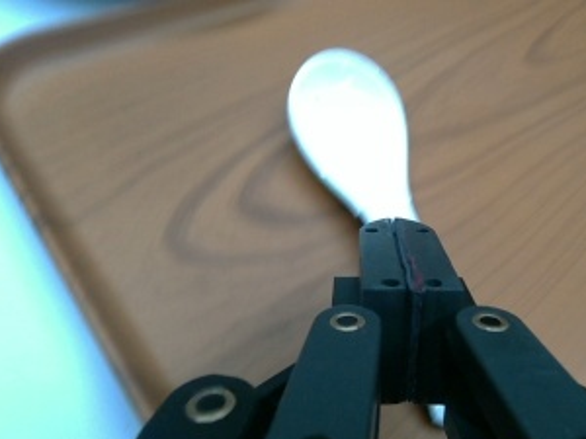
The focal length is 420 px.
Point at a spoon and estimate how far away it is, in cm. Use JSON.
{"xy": [346, 116], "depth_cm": 16.3}
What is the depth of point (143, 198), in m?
0.145
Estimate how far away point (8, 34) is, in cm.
18.5
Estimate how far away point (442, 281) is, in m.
0.082
